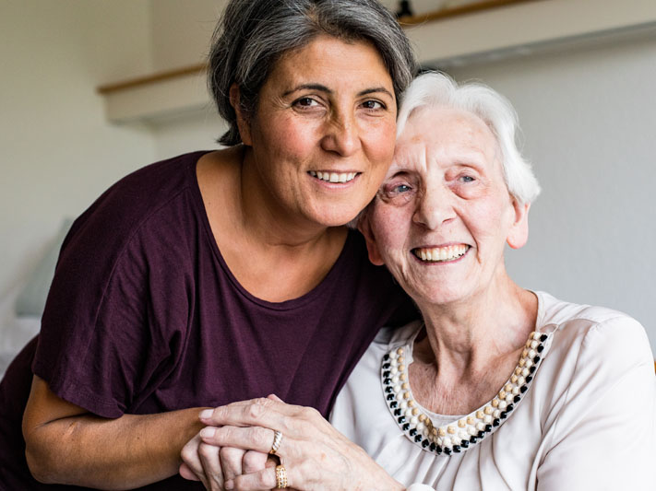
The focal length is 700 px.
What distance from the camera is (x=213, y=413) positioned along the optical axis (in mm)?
1271

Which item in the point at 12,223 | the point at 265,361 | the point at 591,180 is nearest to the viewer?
the point at 265,361

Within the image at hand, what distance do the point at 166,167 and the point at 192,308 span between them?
0.32 m

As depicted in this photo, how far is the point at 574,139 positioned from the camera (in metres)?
3.02

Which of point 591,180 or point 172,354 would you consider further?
point 591,180

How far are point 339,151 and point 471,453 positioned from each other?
65cm

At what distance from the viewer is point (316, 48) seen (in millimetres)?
1347

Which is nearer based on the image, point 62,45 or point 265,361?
point 265,361

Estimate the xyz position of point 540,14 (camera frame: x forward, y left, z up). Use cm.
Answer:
(274, -83, 91)

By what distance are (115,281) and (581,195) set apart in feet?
7.44

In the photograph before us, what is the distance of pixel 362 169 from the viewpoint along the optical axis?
1381 mm

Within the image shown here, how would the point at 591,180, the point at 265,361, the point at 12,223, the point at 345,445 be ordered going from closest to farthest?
the point at 345,445 → the point at 265,361 → the point at 591,180 → the point at 12,223

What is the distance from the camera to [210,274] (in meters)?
1.46

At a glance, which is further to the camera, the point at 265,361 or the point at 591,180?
the point at 591,180

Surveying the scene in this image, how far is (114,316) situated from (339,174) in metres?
0.51

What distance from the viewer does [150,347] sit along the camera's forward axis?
4.60 feet

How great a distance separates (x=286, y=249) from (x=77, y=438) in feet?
1.90

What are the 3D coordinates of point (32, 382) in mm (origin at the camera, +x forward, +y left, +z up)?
(1465, 612, -285)

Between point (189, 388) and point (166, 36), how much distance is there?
382 cm

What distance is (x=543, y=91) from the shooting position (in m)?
3.11

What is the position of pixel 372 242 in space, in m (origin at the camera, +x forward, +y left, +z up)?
(1.59, -0.10, 0.01)

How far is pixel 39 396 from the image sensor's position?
139cm

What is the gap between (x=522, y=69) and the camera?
125 inches
